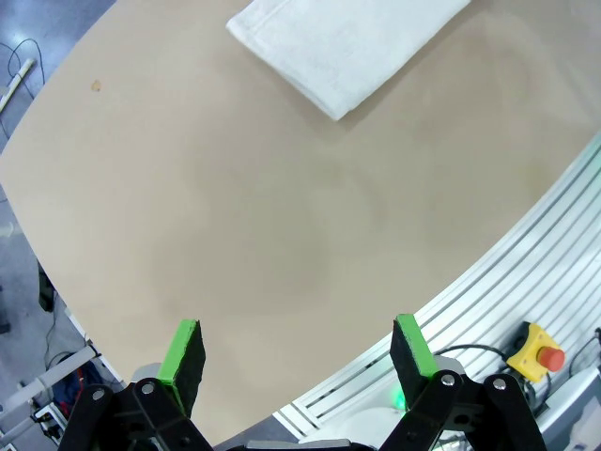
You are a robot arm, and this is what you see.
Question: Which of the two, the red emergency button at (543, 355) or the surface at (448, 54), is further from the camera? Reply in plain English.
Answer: Of the red emergency button at (543, 355) and the surface at (448, 54), the camera is farther from the red emergency button at (543, 355).

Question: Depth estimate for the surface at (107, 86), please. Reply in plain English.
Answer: From the viewpoint of this photo, the surface at (107, 86) is 38.3 cm away.

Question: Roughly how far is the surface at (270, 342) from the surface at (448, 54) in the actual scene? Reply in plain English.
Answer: distance from the surface at (270, 342) to the surface at (448, 54) is roughly 40.4 cm

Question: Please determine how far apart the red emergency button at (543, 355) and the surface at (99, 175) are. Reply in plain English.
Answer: The surface at (99, 175) lies at a distance from the red emergency button at (543, 355) of about 70.4 cm.

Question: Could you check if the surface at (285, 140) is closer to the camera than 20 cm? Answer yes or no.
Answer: No.

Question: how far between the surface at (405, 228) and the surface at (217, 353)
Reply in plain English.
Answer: A string stretched from the surface at (405, 228) to the surface at (217, 353) would measure 27.0 cm.

